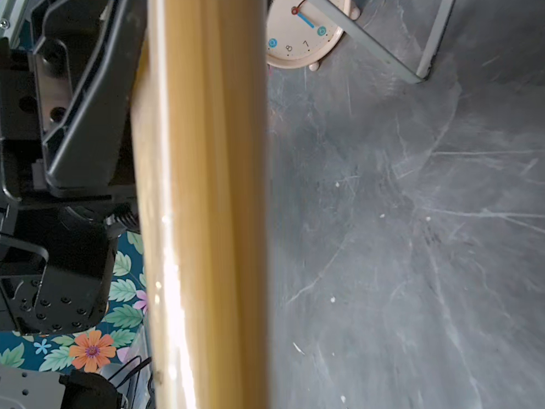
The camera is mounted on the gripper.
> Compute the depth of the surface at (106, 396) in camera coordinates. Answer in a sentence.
It's about 15.2 in away.
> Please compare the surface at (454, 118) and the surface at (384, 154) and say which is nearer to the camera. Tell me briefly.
The surface at (454, 118).
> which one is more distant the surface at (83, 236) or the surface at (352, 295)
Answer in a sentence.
The surface at (352, 295) is more distant.
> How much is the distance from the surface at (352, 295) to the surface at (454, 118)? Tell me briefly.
Somewhere around 5.4 in.
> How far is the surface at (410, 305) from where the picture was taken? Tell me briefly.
Depth: 9.9 in.
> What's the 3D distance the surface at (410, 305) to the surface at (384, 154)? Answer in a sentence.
It comes to 4.9 in.
